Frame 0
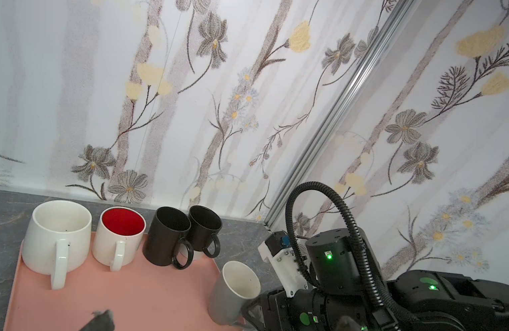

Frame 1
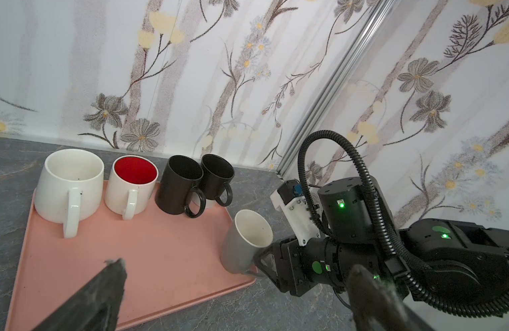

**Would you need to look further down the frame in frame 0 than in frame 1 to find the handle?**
Yes.

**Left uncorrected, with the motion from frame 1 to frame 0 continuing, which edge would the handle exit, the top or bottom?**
Bottom.

